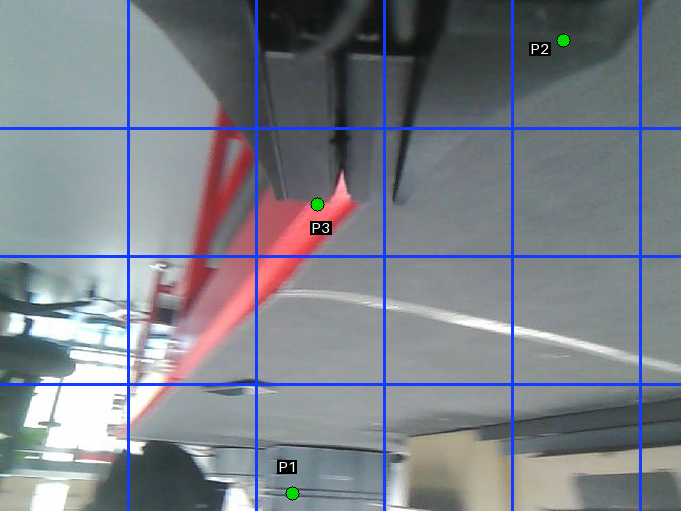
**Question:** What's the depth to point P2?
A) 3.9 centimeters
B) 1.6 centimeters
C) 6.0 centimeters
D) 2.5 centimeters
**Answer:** C

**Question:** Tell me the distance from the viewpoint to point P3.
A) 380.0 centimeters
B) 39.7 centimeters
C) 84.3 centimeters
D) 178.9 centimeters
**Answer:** B

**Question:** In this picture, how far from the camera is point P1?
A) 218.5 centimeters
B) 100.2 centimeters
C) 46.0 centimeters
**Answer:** A

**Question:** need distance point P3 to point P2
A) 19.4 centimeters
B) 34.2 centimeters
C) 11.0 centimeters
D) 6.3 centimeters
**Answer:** B

